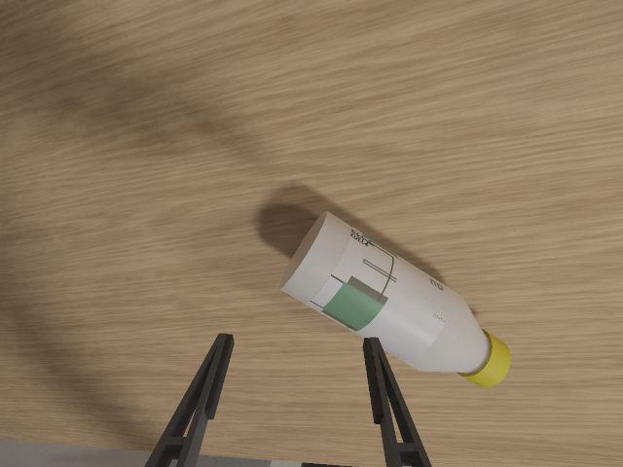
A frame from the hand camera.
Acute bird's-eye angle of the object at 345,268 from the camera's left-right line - 31 deg
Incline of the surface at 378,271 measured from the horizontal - 56 deg
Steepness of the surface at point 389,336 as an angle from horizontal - 4 deg
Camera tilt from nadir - 30 deg
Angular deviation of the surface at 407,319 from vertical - 64 deg
